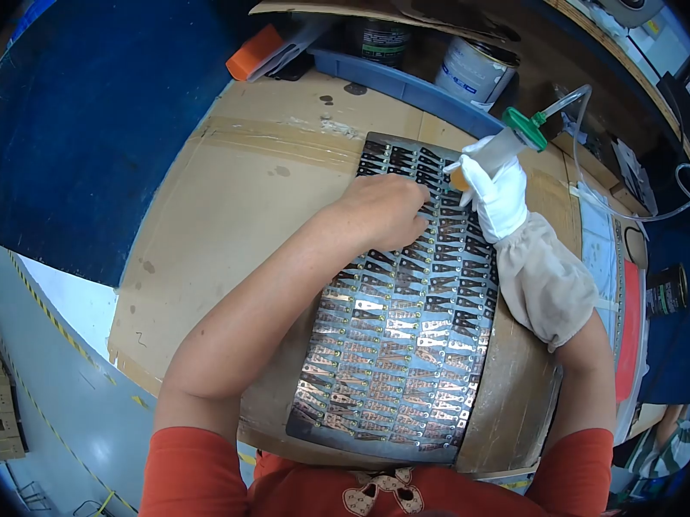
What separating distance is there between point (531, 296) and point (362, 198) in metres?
0.207

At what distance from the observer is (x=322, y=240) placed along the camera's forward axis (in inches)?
7.31

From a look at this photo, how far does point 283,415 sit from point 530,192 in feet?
1.438

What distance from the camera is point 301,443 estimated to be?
0.837 feet

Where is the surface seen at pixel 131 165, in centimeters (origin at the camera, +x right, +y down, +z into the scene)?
(-29.4, -12.6, 26.0)

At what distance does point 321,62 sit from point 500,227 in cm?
40.4

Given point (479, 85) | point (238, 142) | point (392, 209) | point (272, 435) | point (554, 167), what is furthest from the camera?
point (554, 167)

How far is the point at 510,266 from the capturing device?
0.770 feet

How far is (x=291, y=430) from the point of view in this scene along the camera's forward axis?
241mm

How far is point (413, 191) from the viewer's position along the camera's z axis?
0.741 feet

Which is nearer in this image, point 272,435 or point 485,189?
point 485,189

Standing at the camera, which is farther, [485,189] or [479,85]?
[479,85]

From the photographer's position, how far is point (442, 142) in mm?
371

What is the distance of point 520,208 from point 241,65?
0.497m

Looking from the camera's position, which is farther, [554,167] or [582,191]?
[554,167]

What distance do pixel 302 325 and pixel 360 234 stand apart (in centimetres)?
15.1

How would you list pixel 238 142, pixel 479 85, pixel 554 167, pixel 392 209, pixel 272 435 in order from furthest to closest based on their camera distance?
pixel 554 167
pixel 238 142
pixel 479 85
pixel 272 435
pixel 392 209

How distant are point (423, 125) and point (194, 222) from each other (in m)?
0.376

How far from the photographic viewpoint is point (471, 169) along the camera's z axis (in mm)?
224

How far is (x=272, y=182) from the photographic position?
13.07 inches

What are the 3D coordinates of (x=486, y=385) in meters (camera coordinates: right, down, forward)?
(0.159, 0.144, 0.244)

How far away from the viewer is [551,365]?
243mm

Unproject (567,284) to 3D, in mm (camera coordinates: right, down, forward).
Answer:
(228, 29, 199)
